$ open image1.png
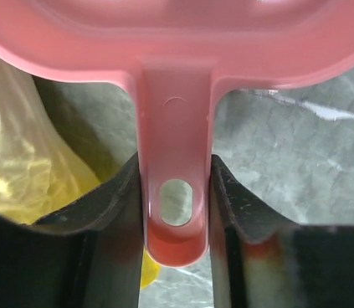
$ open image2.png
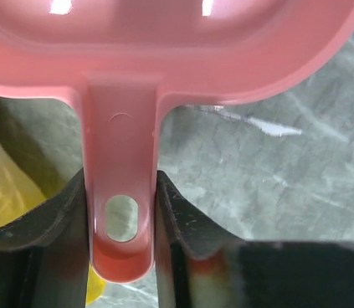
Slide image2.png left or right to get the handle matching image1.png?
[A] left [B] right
B

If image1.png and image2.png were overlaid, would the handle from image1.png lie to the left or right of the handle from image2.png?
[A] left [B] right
B

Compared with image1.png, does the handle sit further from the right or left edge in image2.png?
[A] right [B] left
A

